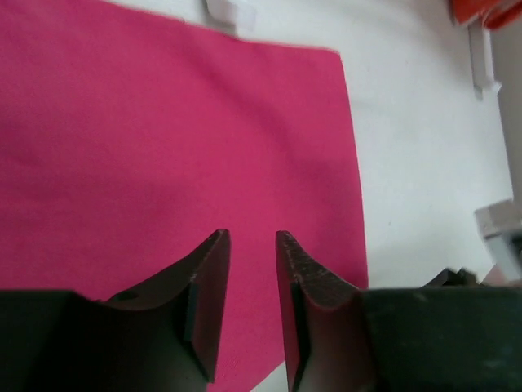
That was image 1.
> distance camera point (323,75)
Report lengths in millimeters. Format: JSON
{"estimate_mm": 307}
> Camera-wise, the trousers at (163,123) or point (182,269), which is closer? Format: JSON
{"estimate": "point (182,269)"}
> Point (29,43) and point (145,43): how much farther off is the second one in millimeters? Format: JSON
{"estimate_mm": 35}
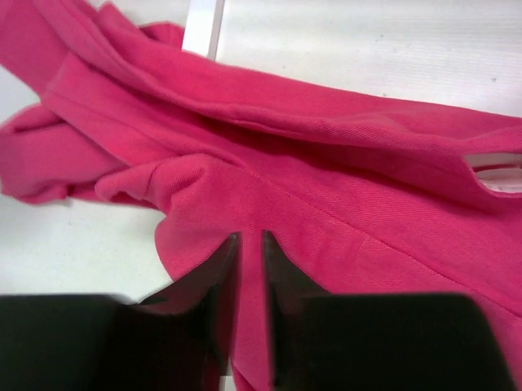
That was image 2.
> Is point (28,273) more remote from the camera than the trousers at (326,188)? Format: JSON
{"estimate": true}
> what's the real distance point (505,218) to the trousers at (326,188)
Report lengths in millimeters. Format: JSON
{"estimate_mm": 132}
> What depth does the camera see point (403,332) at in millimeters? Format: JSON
{"estimate_mm": 31}
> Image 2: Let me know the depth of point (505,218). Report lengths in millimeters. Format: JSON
{"estimate_mm": 234}
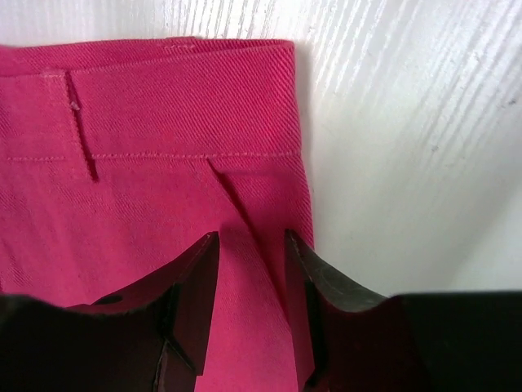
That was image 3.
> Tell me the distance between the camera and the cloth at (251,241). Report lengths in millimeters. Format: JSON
{"estimate_mm": 161}
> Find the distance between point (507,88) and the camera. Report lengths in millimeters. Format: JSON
{"estimate_mm": 116}
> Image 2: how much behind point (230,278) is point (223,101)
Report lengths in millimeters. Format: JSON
{"estimate_mm": 175}
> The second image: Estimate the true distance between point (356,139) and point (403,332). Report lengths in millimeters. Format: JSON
{"estimate_mm": 187}
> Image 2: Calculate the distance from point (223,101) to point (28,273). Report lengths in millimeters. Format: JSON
{"estimate_mm": 287}
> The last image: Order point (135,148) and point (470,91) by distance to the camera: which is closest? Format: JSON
{"estimate": "point (470,91)"}
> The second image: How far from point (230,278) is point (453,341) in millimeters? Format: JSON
{"estimate_mm": 81}
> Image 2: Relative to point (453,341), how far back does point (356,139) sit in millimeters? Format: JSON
{"estimate_mm": 175}
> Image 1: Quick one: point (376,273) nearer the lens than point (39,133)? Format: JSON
{"estimate": false}
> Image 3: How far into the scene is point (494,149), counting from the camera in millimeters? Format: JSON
{"estimate_mm": 126}
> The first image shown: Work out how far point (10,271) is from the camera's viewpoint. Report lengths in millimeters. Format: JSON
{"estimate_mm": 166}
